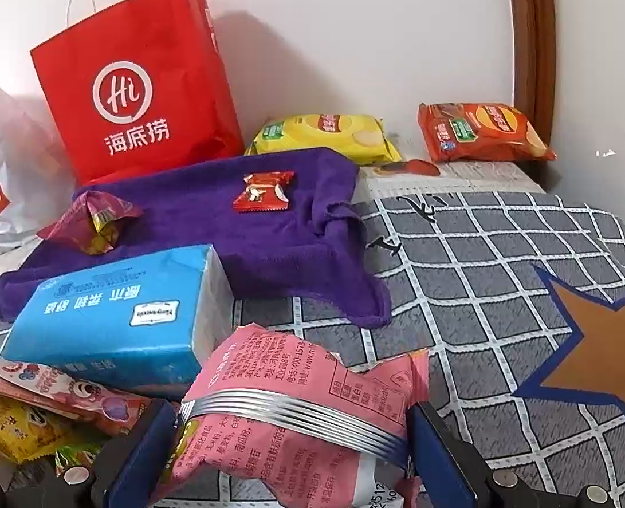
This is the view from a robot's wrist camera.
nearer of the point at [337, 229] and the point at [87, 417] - the point at [87, 417]
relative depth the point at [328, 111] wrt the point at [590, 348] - 0.33 m
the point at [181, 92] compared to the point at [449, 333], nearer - the point at [449, 333]
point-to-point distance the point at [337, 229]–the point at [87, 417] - 0.20 m
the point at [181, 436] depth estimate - 0.09 m
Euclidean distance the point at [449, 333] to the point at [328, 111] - 0.41 m
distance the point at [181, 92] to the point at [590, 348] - 0.46 m
